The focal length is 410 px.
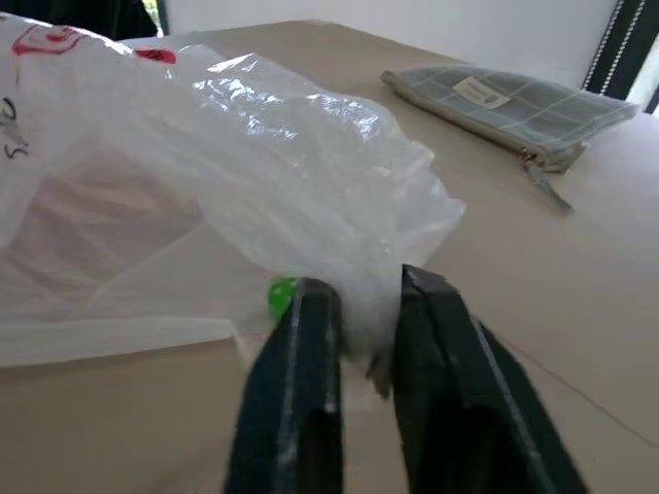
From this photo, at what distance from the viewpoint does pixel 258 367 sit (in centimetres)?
6.6

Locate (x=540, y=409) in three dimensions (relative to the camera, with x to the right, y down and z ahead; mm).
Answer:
(33, 25, 61)

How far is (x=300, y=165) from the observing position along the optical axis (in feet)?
0.348

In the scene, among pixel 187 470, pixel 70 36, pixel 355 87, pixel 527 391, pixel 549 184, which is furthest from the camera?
pixel 355 87

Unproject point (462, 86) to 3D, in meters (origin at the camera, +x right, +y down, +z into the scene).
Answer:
(0.132, -0.152, 0.384)

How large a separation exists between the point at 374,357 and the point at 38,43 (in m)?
0.201

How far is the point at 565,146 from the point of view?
28.6cm

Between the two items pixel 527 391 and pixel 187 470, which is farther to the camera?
pixel 187 470

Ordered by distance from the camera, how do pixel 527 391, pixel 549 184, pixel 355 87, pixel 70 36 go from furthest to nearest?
1. pixel 355 87
2. pixel 549 184
3. pixel 70 36
4. pixel 527 391

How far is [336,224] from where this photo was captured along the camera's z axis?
91 millimetres

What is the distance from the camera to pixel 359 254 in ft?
0.278

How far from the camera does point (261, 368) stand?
2.58 inches

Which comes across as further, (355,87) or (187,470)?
(355,87)

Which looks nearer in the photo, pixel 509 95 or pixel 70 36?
pixel 70 36

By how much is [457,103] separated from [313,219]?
1.044 feet

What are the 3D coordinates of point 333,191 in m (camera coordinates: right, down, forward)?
(0.002, -0.013, 0.097)

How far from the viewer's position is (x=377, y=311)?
7.8 cm

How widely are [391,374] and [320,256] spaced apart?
28 mm

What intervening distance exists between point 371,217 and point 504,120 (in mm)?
290

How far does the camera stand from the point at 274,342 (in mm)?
68

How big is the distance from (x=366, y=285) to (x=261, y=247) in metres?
0.038

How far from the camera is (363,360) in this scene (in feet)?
0.263
